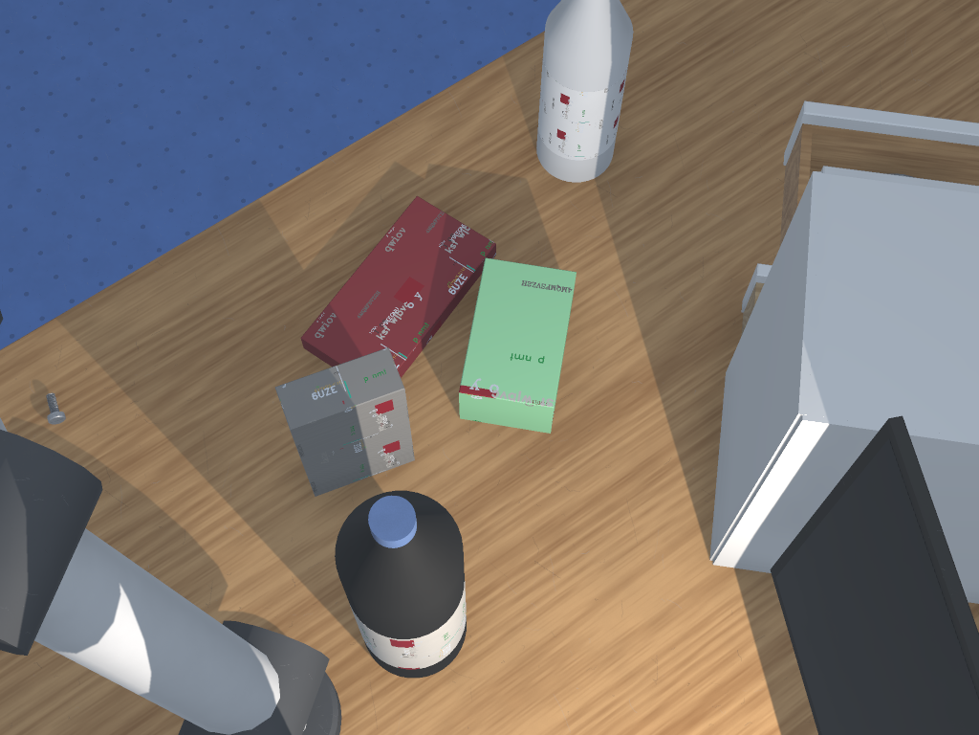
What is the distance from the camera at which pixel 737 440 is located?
3.517 ft

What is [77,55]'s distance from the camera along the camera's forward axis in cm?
222.3

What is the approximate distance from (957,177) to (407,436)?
0.495 metres

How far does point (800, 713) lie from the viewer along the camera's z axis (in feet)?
3.573

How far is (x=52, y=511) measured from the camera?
2.195ft

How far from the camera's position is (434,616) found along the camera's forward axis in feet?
3.018

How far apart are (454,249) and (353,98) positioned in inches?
40.84

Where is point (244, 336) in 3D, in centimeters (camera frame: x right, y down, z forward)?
(-22.7, -2.9, 122.2)

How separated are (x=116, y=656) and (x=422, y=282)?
1.744ft

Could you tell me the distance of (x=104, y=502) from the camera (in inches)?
45.56

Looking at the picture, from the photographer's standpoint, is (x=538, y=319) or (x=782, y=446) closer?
(x=782, y=446)

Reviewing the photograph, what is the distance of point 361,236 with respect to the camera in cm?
126.4

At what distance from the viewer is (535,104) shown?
132.6 centimetres

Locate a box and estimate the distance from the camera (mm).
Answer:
(402, 289), 1214 mm

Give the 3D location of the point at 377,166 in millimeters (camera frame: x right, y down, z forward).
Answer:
(-110, -198, 1296)

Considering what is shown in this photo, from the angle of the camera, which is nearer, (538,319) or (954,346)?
(954,346)

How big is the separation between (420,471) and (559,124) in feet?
1.119

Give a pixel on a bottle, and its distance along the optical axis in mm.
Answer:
(404, 581), 865 mm

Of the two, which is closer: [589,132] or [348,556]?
[348,556]
